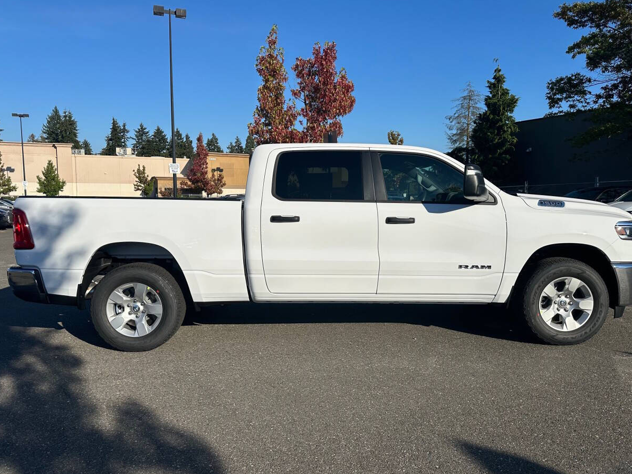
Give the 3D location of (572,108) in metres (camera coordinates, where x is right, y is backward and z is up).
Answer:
(11.93, -23.59, 6.00)

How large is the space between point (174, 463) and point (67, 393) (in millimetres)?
1511

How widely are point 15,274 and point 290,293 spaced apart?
8.52 feet

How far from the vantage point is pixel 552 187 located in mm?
28631

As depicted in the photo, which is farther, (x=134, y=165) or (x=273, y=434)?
(x=134, y=165)

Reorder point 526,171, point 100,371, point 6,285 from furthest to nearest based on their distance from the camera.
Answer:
point 526,171 → point 6,285 → point 100,371

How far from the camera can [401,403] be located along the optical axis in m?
3.70

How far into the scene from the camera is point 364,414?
139 inches

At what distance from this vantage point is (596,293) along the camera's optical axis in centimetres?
487

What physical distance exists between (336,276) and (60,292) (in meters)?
2.62

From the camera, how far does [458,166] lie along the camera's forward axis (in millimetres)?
5012

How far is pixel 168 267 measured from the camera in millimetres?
5276

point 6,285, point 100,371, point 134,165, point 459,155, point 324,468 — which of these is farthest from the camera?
point 134,165

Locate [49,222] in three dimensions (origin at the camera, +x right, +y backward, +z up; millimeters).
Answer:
(-2483, -4795, 138)

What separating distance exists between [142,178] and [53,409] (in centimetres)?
6847

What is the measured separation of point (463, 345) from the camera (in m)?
5.00

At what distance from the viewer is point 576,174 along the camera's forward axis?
3020 centimetres

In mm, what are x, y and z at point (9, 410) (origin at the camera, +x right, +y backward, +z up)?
(-2164, -3618, -1228)

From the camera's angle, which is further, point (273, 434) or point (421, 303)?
point (421, 303)

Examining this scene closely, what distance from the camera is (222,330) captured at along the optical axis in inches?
223

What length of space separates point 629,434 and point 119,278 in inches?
169

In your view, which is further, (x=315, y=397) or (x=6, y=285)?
(x=6, y=285)

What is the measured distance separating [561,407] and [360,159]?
9.14 ft
